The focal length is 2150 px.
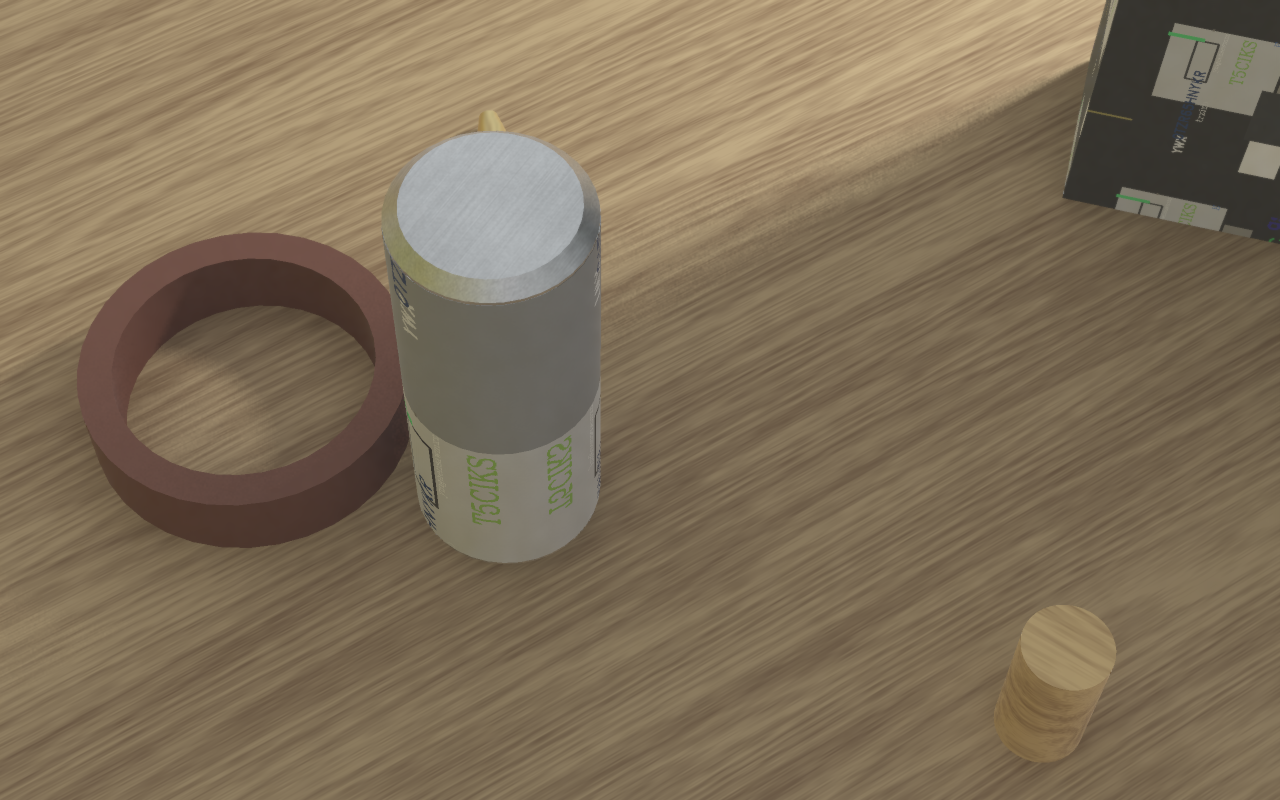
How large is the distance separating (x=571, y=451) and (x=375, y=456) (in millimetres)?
69

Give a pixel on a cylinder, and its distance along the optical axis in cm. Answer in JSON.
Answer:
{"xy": [1054, 683], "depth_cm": 54.7}

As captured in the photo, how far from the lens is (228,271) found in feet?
2.121

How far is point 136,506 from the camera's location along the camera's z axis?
61.6cm

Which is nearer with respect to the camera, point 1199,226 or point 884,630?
point 884,630

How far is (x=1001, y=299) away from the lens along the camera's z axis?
66.9 centimetres

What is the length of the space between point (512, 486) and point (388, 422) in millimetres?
56

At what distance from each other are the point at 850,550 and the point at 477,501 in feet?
0.368

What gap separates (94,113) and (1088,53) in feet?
1.090

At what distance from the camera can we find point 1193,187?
2.201ft

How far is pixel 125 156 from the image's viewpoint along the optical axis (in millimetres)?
695

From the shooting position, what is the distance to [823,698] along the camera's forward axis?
0.593 meters

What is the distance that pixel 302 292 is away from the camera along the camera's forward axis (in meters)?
0.654

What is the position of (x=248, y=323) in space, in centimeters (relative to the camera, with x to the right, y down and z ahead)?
(-12.0, -2.3, 65.9)

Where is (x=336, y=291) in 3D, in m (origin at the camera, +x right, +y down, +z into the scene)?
(-0.091, -0.032, 0.642)

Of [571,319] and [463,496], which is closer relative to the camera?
[571,319]

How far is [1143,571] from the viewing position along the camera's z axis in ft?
2.022

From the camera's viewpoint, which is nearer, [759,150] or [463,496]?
[463,496]
